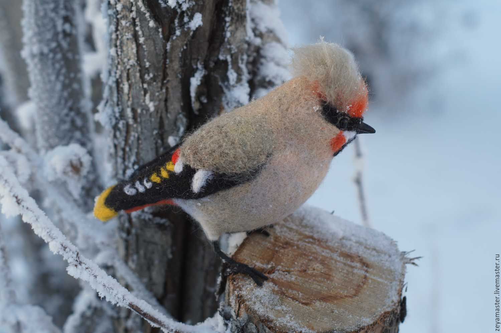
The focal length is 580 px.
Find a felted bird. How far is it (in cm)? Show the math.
Position in the image: (256, 153)
Opposite edges: (102, 219), (364, 83)
Size in the image = sqrt((364 - 102)^2 + (219 - 83)^2) = 295 px
Physical size: about 17.5 cm
Distance from the camera = focal length * physical size / size in the image = 580 * 17.5 / 295 = 34.4 cm
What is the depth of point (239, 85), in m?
0.419
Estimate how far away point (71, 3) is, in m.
0.472
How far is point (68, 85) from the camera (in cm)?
48.5
